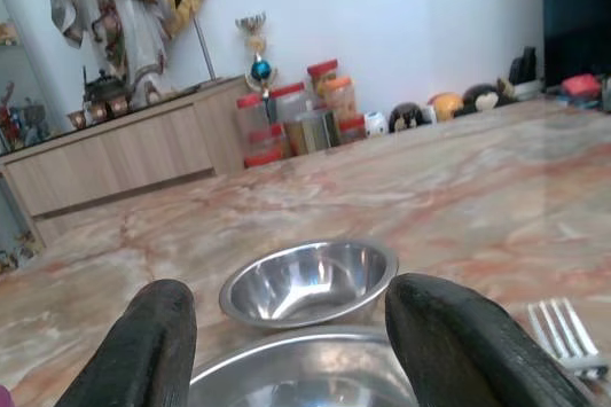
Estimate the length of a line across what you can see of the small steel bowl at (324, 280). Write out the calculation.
Real size ≈ 12.4 cm
Edge pixels: (221, 306), (396, 262)
Apparent size = √((396 − 221)² + (306 − 262)²) = 180 px
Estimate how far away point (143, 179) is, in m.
1.15
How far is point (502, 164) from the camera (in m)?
0.55
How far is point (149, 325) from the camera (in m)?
0.07
